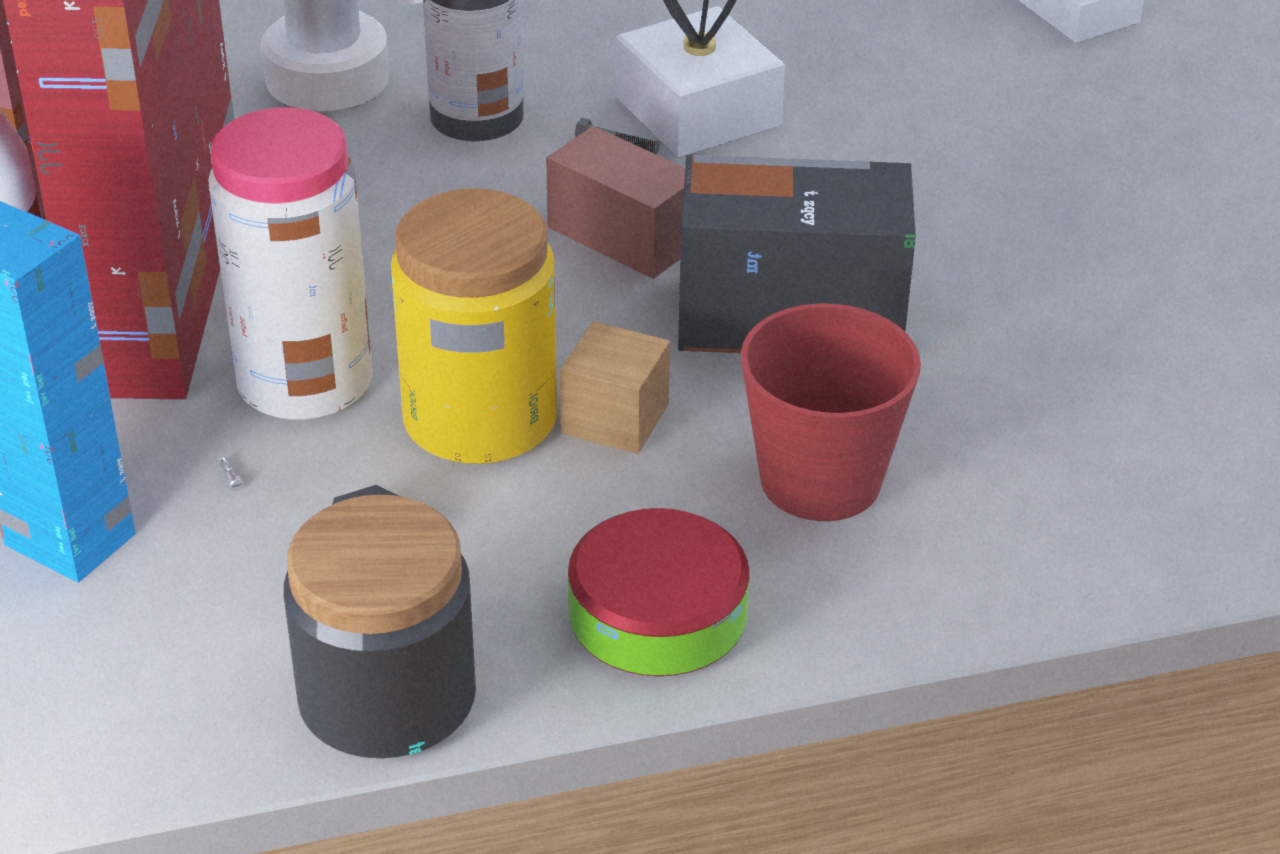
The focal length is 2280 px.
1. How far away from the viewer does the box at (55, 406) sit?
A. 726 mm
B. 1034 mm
B.
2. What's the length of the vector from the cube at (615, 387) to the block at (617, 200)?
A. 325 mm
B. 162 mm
B.
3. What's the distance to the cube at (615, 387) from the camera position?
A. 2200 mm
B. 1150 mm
B.
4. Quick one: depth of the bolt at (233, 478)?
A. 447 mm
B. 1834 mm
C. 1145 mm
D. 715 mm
C.
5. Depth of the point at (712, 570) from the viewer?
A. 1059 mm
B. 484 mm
A.
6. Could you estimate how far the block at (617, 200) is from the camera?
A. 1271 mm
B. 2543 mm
A.
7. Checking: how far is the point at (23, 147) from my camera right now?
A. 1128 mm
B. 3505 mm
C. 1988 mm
A.
